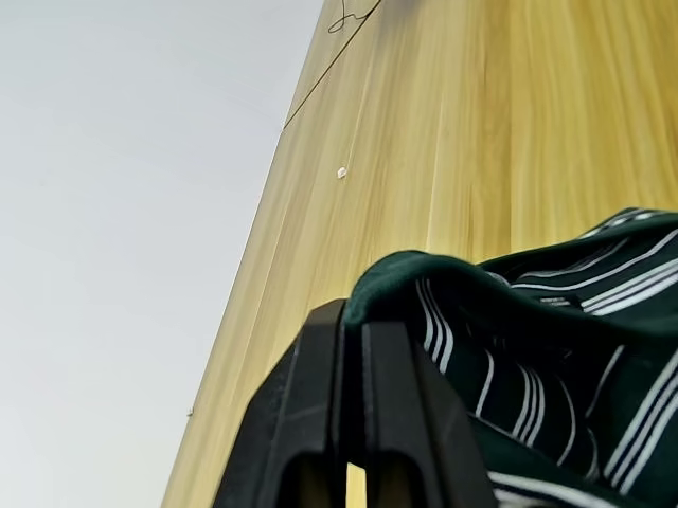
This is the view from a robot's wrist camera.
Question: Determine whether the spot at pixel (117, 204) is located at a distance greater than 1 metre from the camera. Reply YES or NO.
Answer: NO.

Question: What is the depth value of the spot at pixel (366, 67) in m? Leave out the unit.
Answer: 0.549

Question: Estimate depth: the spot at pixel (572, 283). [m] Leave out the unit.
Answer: 0.184

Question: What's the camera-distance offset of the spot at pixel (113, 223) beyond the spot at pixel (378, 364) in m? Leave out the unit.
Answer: 0.591

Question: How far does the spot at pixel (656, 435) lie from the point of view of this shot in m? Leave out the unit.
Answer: 0.138

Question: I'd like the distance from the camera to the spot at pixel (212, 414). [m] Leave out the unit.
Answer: 0.595

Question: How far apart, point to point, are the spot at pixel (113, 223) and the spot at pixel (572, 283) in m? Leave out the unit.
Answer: 0.772

